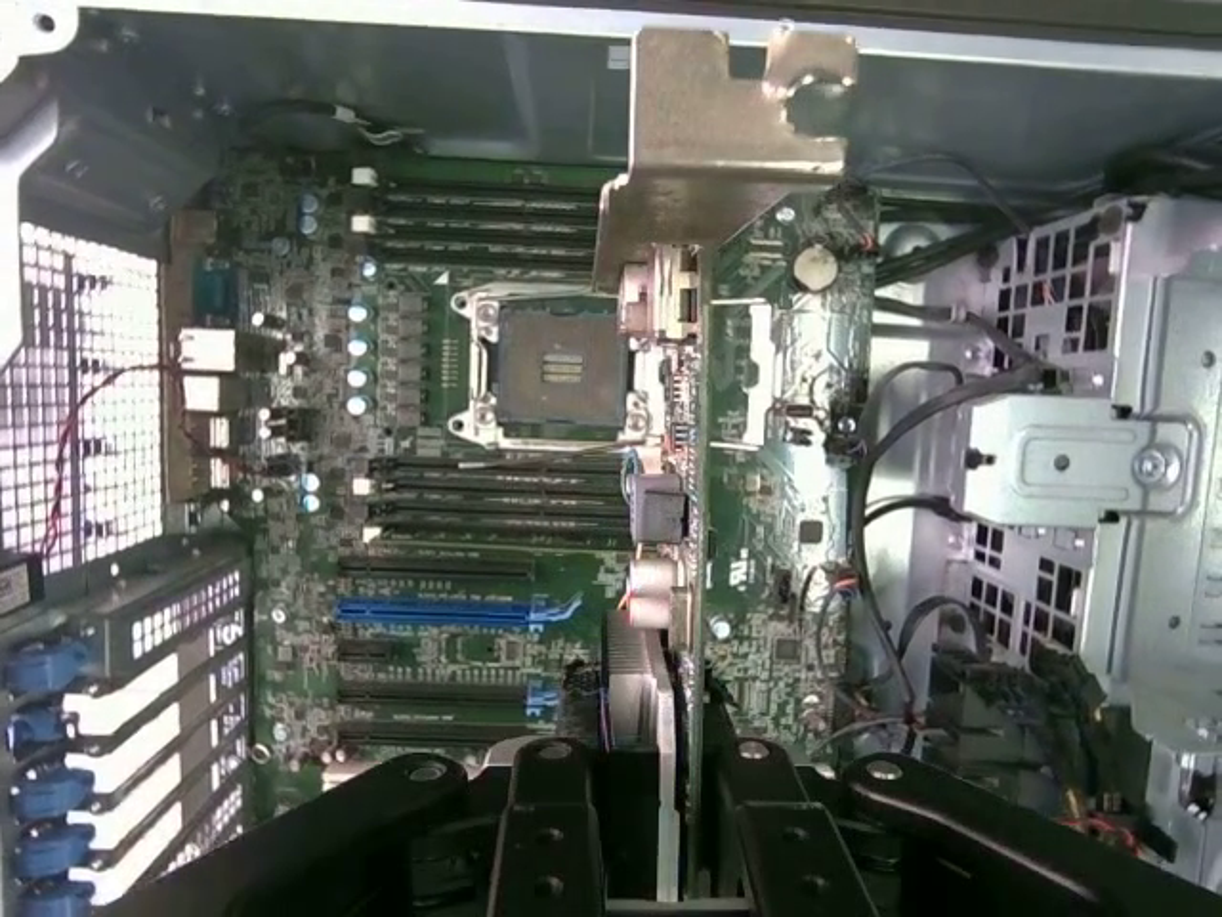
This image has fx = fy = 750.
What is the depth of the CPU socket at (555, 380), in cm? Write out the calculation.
True size ≈ 7.4 cm
Edge pixels: (555, 285), (555, 449)
Size in the image = 449 - 285 = 164 px
Depth = focal length * true size / size in the image = 750 * 7.4 / 164 = 33.8 cm
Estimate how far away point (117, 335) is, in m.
0.274
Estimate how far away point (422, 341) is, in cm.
34.1
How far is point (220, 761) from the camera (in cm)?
32.9
